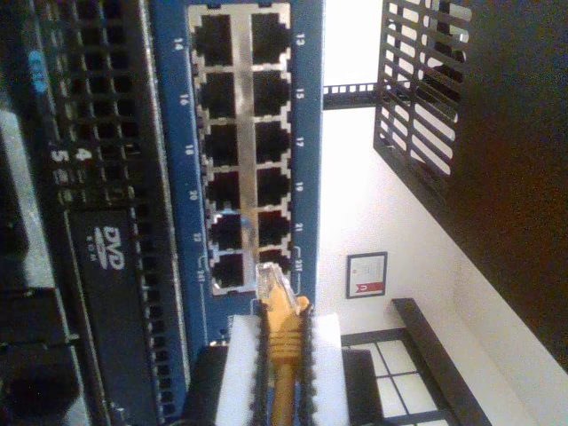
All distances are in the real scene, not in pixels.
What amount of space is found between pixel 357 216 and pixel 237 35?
8.615 ft

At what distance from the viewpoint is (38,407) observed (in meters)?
0.16

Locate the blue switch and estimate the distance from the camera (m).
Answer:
[173,177], 0.152 m

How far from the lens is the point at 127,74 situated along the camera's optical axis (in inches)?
5.08

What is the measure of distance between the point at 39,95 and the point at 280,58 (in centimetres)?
6.0

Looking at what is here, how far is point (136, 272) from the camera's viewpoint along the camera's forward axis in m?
0.15

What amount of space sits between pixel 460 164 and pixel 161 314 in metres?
0.29

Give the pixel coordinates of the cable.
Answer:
(283, 342)

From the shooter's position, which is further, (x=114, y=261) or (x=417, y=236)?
(x=417, y=236)

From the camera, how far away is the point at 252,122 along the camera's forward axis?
0.15 metres

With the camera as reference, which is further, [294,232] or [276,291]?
[294,232]

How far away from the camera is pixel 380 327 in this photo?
299.4 centimetres

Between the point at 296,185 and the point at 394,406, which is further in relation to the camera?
the point at 394,406

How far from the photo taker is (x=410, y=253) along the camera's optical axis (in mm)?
2844

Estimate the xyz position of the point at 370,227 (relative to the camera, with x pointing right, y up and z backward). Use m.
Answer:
(0.410, -0.084, -2.768)

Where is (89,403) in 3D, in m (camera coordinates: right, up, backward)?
(-0.063, -0.060, -0.169)

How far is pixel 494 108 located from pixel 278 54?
0.24 m

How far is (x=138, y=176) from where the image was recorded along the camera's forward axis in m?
0.14

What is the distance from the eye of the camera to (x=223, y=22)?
0.14 metres
